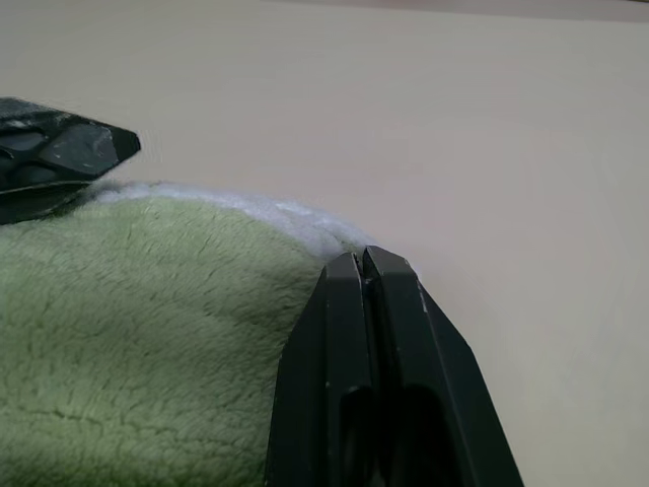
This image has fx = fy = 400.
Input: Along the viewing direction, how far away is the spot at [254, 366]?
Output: 0.075 m
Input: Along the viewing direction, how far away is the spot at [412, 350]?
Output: 0.062 m
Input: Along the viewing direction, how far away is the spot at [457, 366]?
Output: 0.062 m
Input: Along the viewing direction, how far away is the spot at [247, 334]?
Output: 0.081 m
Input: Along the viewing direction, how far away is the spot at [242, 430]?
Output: 0.067 m
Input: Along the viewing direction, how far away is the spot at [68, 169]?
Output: 0.094 m
